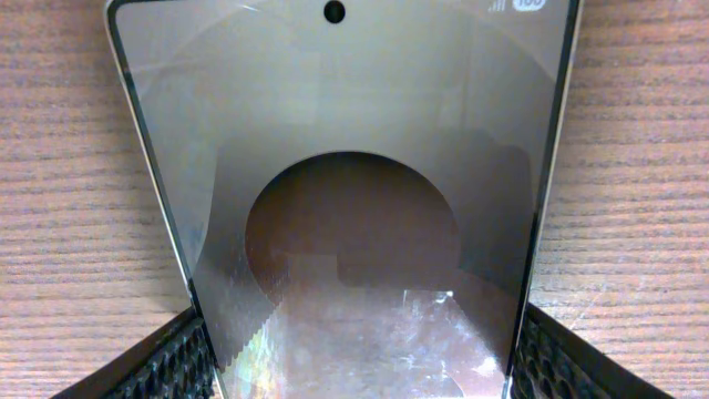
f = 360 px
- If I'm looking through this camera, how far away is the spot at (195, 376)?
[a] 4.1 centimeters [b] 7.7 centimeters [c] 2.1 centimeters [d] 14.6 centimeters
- [b] 7.7 centimeters
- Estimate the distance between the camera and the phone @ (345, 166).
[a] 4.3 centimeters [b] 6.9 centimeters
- [b] 6.9 centimeters
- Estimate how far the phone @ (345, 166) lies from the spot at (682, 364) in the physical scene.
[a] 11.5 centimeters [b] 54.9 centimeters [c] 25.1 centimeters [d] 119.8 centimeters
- [a] 11.5 centimeters
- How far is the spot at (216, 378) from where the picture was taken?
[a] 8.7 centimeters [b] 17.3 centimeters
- [a] 8.7 centimeters
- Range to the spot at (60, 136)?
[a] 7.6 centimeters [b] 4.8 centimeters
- [a] 7.6 centimeters
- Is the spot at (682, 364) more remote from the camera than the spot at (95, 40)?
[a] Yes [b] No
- [a] Yes
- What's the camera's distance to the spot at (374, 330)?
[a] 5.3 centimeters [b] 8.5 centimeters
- [b] 8.5 centimeters
